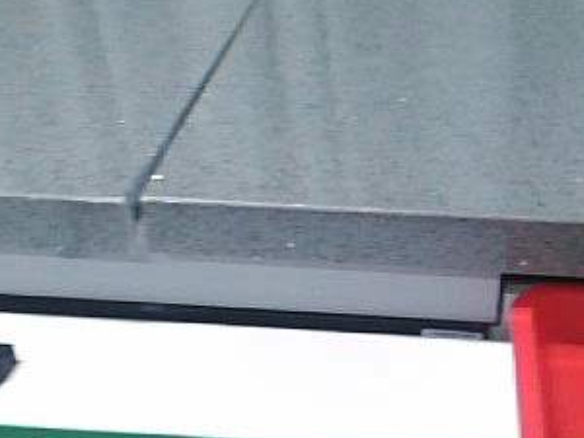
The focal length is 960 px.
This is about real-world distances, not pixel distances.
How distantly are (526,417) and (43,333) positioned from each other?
1.030 ft

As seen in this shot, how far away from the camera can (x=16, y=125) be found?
675 millimetres

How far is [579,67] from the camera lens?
738 millimetres

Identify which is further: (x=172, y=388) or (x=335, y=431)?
(x=172, y=388)

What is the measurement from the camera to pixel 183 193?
1.899ft

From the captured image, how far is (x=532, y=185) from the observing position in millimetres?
575

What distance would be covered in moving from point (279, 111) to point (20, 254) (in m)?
0.201

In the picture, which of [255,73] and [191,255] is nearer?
[191,255]

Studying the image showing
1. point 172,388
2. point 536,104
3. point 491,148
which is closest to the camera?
point 172,388

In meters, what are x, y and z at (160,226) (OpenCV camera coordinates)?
(-0.079, 0.005, 0.583)

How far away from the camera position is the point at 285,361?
590 millimetres

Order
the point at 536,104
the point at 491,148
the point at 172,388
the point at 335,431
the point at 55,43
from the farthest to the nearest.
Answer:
the point at 55,43 → the point at 536,104 → the point at 491,148 → the point at 172,388 → the point at 335,431

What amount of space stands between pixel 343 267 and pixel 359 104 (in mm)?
148

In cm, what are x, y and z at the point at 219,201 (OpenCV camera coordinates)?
(-4.3, -1.0, 57.1)

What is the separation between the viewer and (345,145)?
0.630 m

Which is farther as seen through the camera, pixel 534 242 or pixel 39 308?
pixel 39 308

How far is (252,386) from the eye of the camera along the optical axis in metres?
0.569

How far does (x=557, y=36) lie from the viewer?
80.0 centimetres

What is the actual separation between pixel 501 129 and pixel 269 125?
157mm

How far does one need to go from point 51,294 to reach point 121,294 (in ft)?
0.161

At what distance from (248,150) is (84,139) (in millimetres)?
114

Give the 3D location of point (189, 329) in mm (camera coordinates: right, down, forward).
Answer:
(-66, 72, 621)

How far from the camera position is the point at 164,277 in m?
0.618
